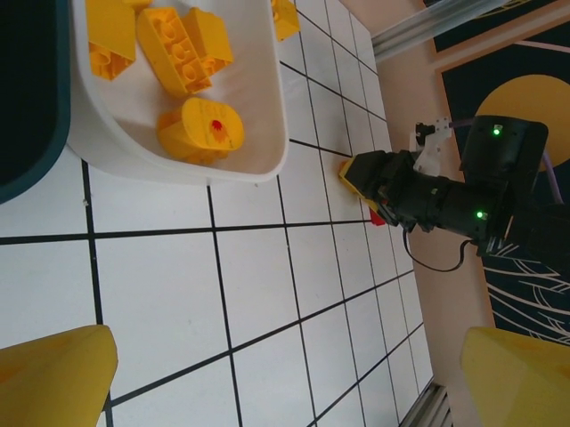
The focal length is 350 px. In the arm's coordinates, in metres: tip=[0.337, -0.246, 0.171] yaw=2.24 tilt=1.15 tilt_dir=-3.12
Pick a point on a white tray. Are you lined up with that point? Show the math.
White tray: at (259, 150)
Going straight down, the gripper lands at: (44, 342)
Offset right in the image ~ 0.110 m
Offset up in the image ~ 0.150 m
Image right, in the arm's axes = (cos(yaw), sin(yaw)) = (cos(2.24), sin(2.24)) = (-0.620, 0.784)
Image up, in the arm's axes = (-sin(yaw), cos(yaw)) = (-0.784, -0.620)
Move = offset right * image right + offset up * image up = 0.110 * (-0.620, 0.784) + 0.150 * (-0.784, -0.620) = (-0.186, -0.007) m
Goal = tip + move = (0.337, -0.246) + (-0.186, -0.007) = (0.151, -0.253) m
Distance to move = sqrt((-0.186)**2 + (-0.007)**2) = 0.186 m
Lined up (within 0.02 m)? 0.186 >= 0.02, so no
